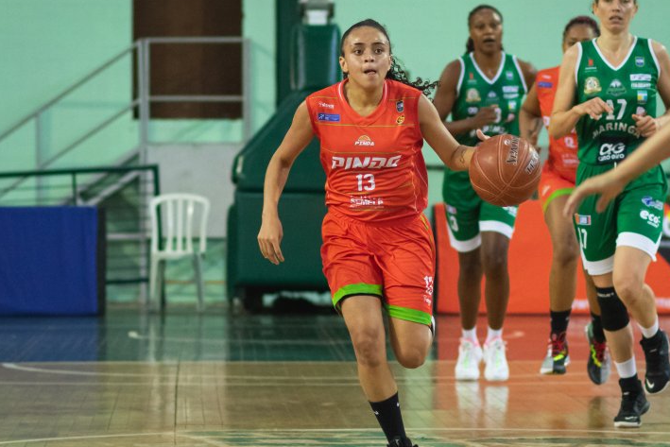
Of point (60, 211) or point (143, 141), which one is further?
point (143, 141)

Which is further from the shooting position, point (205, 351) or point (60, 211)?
point (60, 211)

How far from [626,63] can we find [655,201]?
2.64 feet

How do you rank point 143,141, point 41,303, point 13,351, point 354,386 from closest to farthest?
1. point 354,386
2. point 13,351
3. point 41,303
4. point 143,141

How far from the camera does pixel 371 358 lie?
27.6 ft

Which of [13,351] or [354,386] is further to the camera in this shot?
[13,351]

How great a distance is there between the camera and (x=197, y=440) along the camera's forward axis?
994 centimetres

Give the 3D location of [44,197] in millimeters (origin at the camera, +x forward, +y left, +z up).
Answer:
(28251, 3622, 319)

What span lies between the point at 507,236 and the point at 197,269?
449 inches

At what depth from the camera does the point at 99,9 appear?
1128 inches

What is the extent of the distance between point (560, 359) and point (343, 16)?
1610 cm

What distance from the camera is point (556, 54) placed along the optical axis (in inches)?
1189

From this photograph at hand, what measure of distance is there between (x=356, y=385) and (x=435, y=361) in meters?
2.26

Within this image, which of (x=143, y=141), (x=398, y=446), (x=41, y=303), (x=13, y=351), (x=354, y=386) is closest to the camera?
(x=398, y=446)

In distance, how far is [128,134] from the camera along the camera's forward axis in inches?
1138

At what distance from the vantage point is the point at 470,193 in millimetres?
13828

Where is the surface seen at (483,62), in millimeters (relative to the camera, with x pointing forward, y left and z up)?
(14120, -927, 1004)

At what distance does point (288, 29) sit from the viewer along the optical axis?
28.5 meters

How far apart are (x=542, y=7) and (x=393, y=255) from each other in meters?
21.5

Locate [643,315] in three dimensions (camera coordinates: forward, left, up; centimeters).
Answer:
(1048, -143, -43)

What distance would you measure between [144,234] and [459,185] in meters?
13.1

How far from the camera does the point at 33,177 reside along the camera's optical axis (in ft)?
93.5

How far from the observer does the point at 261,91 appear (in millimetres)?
28800
